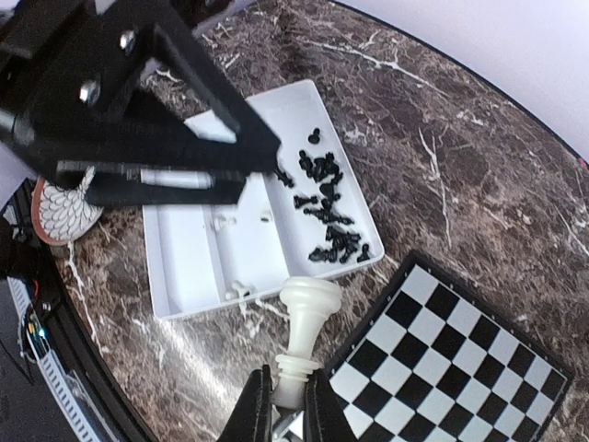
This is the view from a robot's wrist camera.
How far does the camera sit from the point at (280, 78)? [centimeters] approximately 46.8 centimeters
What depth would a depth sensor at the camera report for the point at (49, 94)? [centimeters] approximately 6.6 centimeters
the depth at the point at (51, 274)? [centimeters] approximately 40.1 centimeters
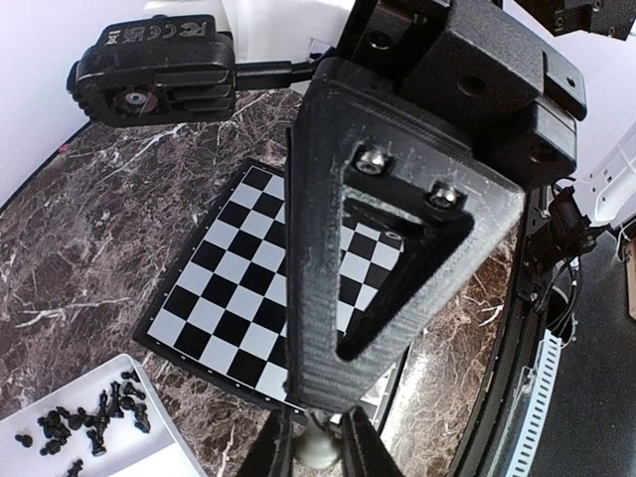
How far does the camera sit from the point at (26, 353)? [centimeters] approximately 29.7 centimeters
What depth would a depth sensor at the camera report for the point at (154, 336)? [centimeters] approximately 32.7 centimeters
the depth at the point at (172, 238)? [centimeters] approximately 40.2 centimeters
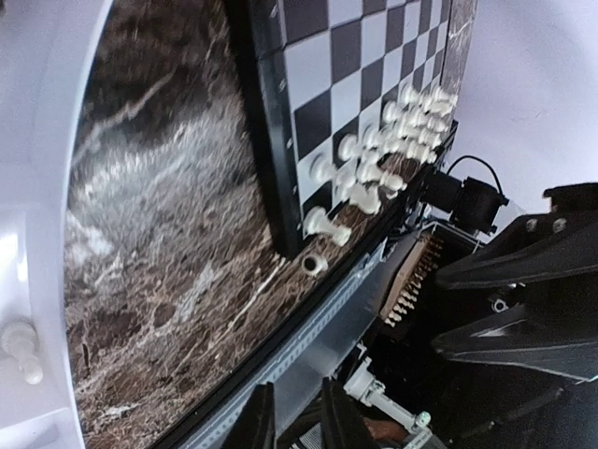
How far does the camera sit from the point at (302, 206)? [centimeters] approximately 19.3 centimeters
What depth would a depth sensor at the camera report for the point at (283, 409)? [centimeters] approximately 50.5 centimeters
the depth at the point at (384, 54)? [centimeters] approximately 18.6 centimeters
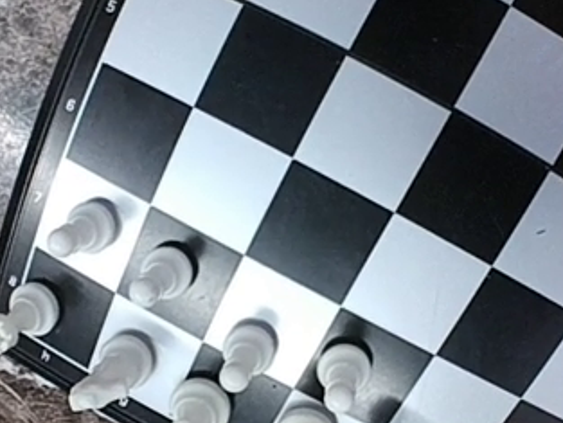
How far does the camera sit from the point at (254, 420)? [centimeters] approximately 18.9 centimeters
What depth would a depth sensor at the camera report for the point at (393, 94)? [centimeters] approximately 16.0 centimeters
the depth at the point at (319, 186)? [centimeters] approximately 16.9 centimeters
